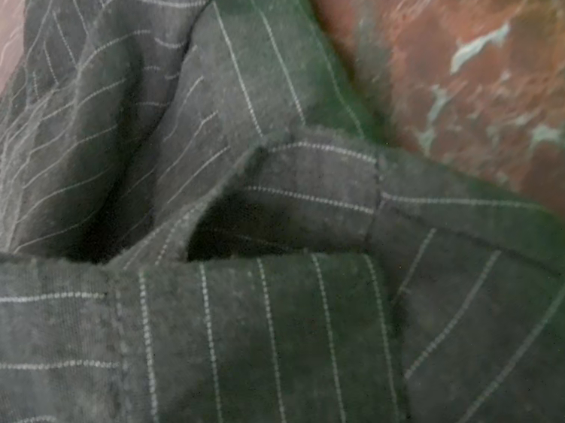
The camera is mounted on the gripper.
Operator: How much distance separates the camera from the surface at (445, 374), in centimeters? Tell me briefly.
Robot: The surface at (445, 374) appears at a camera distance of 9 cm.
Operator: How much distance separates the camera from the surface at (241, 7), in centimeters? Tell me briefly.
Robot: The surface at (241, 7) appears at a camera distance of 14 cm.
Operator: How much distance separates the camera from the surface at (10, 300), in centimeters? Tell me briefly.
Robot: The surface at (10, 300) appears at a camera distance of 10 cm.
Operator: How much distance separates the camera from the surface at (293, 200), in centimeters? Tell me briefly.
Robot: The surface at (293, 200) appears at a camera distance of 11 cm.
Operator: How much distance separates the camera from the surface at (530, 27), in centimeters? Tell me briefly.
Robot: The surface at (530, 27) appears at a camera distance of 12 cm.
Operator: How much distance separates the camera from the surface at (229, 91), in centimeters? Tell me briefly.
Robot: The surface at (229, 91) appears at a camera distance of 14 cm.
